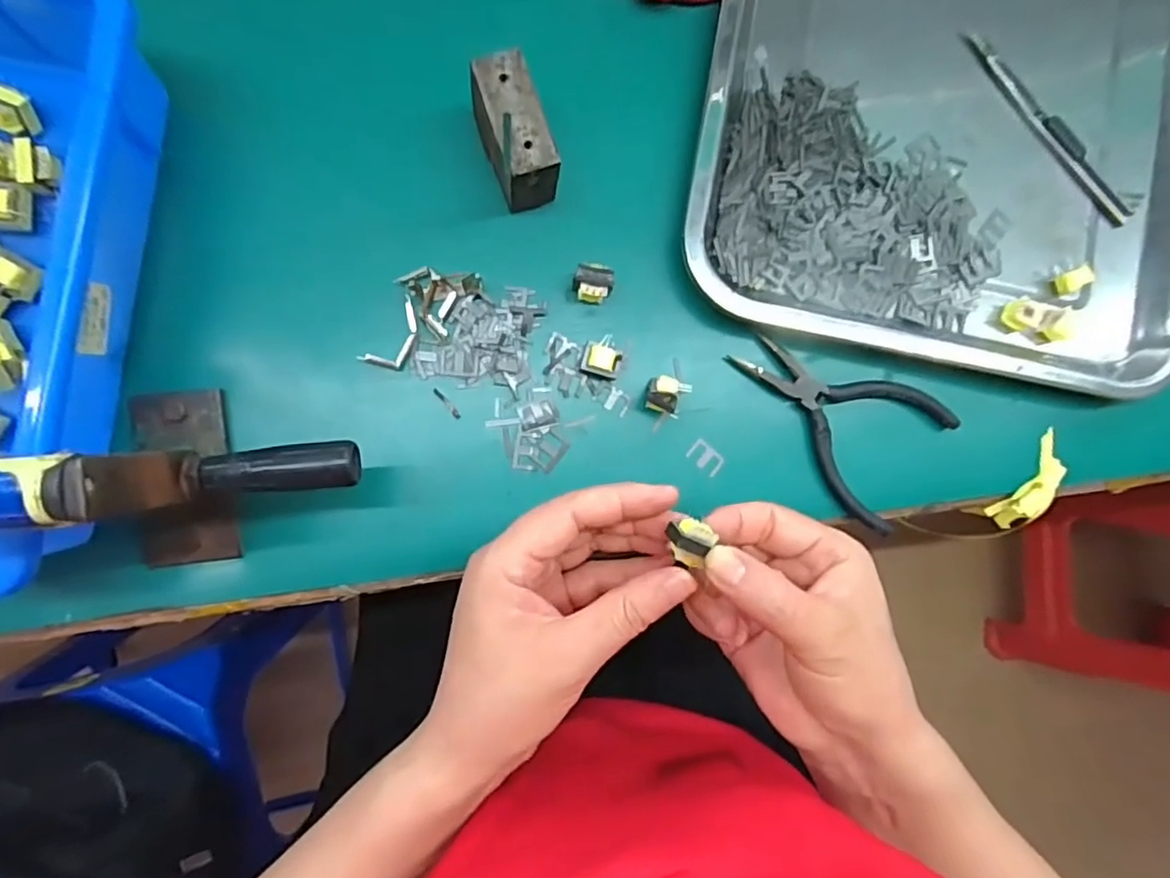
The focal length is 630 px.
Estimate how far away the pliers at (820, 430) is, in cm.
33.4
